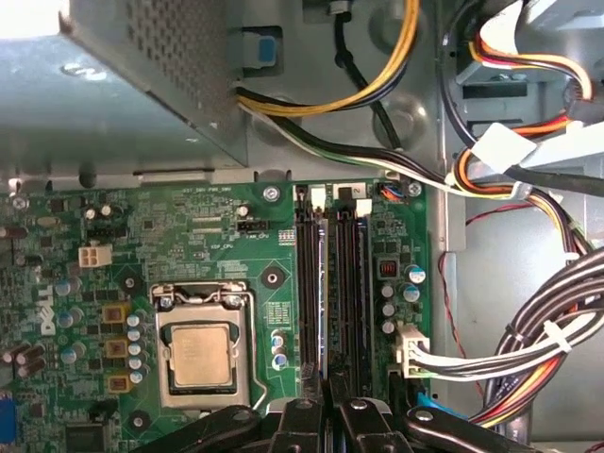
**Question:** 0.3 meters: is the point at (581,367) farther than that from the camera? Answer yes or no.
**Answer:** No

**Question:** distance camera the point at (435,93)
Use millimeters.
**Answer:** 200 millimeters

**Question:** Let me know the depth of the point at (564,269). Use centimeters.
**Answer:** 14.4 centimeters

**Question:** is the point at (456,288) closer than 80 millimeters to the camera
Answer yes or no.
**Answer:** No

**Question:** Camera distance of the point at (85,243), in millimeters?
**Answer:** 197 millimeters

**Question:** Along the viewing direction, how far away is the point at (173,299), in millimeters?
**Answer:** 193 millimeters

